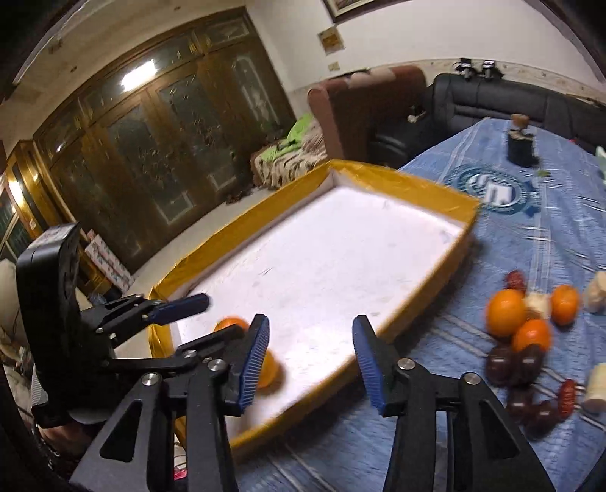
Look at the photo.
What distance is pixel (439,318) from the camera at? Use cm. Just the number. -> 15.5
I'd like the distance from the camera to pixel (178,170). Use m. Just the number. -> 2.391
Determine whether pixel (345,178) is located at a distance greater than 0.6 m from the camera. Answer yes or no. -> no
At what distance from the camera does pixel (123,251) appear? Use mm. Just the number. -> 2323
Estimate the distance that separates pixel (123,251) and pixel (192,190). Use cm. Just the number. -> 125.6
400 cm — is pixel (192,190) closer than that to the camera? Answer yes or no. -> yes
